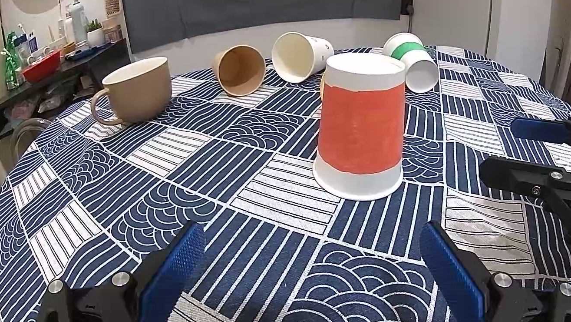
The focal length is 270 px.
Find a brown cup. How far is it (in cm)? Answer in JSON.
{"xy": [237, 67], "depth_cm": 36.8}
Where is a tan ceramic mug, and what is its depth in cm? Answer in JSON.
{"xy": [138, 88], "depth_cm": 27.4}
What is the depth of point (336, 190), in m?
0.196
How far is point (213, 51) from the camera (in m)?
0.942
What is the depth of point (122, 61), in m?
0.775
